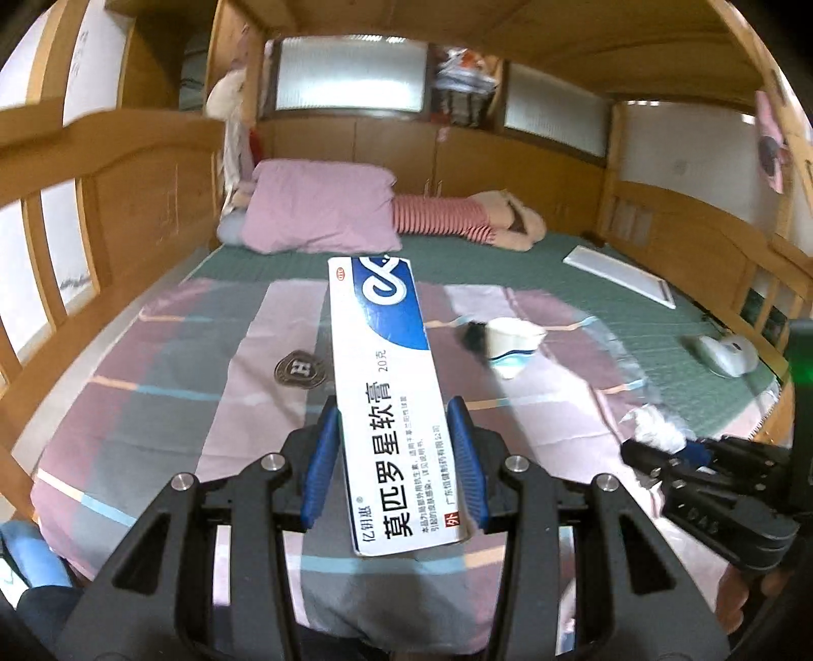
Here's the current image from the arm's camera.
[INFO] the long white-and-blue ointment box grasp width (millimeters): 40
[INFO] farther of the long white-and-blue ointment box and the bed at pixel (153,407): bed
